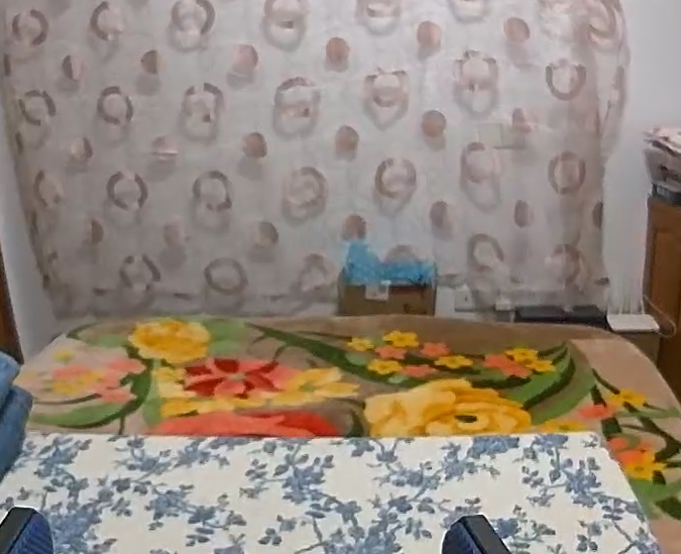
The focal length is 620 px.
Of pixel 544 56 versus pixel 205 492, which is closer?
pixel 205 492

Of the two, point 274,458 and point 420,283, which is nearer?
point 274,458

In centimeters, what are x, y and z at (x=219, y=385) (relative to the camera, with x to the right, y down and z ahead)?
(-25.0, 22.5, 125.7)

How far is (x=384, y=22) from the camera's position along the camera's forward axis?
1.98 metres

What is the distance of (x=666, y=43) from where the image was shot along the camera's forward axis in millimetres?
1936

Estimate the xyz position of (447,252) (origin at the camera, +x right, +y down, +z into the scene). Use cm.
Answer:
(37.6, -8.9, 216.6)

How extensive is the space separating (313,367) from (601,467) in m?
0.91

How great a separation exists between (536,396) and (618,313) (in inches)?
48.39

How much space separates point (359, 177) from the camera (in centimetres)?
213.0

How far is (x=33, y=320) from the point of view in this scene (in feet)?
7.54

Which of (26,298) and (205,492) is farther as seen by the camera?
(26,298)

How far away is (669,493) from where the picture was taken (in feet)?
2.66

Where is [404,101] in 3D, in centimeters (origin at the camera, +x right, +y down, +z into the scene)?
(22.5, -59.5, 205.1)

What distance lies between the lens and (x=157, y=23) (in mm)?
1986

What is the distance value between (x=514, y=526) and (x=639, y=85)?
6.708ft

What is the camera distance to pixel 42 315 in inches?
90.24

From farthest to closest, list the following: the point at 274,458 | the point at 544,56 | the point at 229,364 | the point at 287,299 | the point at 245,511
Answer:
the point at 287,299 > the point at 544,56 > the point at 229,364 > the point at 274,458 > the point at 245,511

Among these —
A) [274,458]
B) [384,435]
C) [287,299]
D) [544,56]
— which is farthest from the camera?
[287,299]

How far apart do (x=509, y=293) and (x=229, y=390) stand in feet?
4.12

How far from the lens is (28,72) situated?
2017 millimetres

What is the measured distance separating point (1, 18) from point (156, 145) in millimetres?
819

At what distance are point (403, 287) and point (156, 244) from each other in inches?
35.44

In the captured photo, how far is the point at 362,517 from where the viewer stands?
42.2 cm
